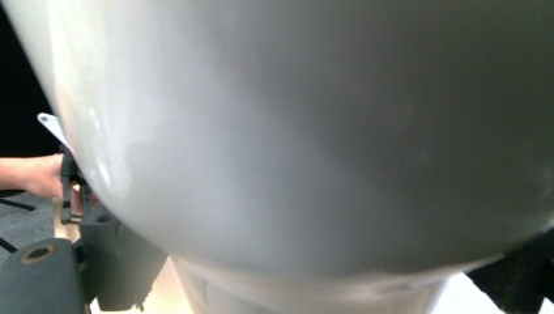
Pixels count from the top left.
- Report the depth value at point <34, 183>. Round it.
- 0.37 m
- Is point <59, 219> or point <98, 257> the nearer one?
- Point <98, 257>
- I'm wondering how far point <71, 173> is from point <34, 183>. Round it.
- 0.08 m
